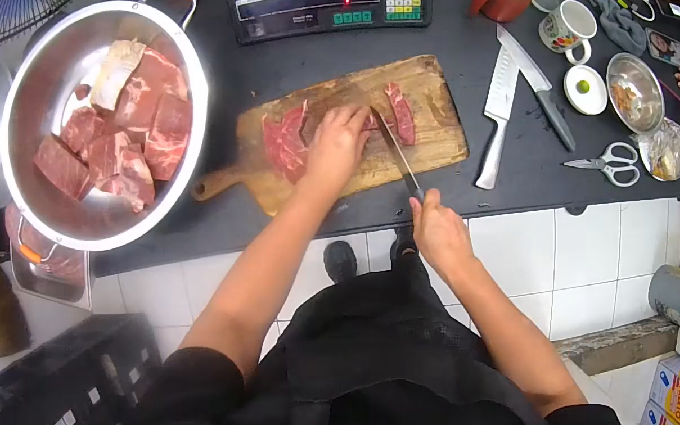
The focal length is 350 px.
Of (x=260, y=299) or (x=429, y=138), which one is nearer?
(x=260, y=299)

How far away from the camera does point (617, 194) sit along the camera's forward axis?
1.771 ft

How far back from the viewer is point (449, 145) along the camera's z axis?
1.758ft

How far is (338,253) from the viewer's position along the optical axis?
1320 millimetres

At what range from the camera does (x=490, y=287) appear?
0.38 meters

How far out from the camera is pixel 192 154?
0.46 m

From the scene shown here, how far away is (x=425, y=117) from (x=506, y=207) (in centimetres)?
21.1

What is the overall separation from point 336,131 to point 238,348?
0.978 ft

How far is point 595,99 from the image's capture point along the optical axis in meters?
0.51

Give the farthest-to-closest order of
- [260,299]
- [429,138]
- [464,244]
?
[429,138], [464,244], [260,299]

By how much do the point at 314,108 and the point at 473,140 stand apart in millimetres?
271

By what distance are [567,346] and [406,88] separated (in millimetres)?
1423

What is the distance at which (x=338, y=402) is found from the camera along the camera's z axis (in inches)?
7.76

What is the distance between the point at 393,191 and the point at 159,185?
1.283 feet

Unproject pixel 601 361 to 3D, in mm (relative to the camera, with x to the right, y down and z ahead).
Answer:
(1179, 635, 1118)

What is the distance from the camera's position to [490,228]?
1.33 meters

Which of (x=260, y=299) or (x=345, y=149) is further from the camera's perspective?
(x=345, y=149)

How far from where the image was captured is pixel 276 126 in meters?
0.54

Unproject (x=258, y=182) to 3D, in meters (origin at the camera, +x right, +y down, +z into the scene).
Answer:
(-0.134, -0.052, 0.564)

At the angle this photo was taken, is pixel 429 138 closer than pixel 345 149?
No

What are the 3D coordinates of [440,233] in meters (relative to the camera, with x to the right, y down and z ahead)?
(0.127, 0.025, 0.426)

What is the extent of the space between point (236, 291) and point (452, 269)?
253 mm

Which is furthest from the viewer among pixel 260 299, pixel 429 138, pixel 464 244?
pixel 429 138
